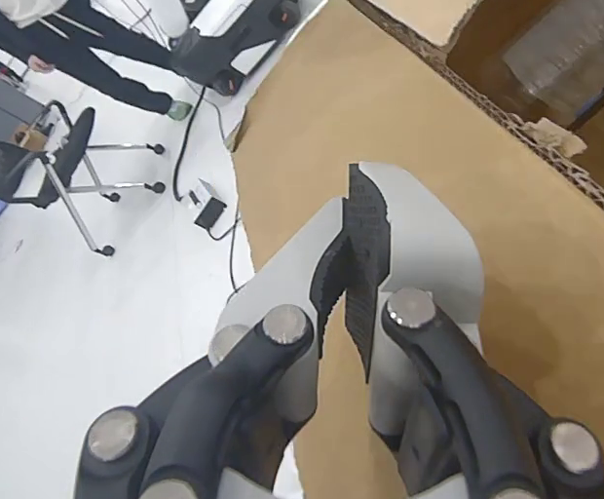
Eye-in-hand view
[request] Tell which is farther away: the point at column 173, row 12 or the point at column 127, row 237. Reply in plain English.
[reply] My answer is the point at column 127, row 237.
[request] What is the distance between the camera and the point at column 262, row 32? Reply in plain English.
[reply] 1.98 meters.
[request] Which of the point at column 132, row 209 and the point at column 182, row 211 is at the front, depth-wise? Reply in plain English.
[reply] The point at column 182, row 211 sits closer.
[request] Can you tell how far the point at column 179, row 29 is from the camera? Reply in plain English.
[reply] The point at column 179, row 29 sits about 2.01 meters away.
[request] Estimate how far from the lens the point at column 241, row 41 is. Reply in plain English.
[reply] Roughly 1.99 meters.
